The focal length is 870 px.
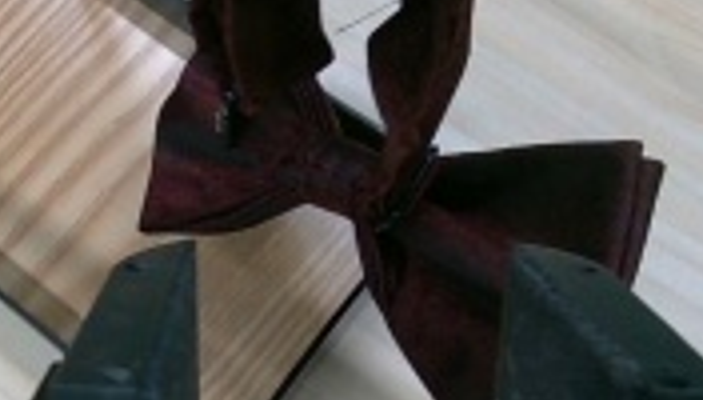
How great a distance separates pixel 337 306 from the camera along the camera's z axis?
245 mm

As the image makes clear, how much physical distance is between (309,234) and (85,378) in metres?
0.181

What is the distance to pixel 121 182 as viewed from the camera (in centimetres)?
25.4

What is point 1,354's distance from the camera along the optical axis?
0.242 m

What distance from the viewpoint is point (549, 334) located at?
0.294 ft

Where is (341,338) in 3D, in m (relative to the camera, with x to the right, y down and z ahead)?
(-0.003, 0.040, 0.248)

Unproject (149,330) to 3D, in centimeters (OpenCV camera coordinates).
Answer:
(-1.9, 1.2, 8.0)

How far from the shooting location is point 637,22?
0.289m

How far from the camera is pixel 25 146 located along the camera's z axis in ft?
0.842

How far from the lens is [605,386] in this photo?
77 millimetres

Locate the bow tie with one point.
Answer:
[433, 206]

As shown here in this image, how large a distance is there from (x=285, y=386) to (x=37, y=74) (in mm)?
127

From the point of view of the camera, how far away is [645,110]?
27.8 cm

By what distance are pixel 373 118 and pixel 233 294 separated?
7.0 centimetres
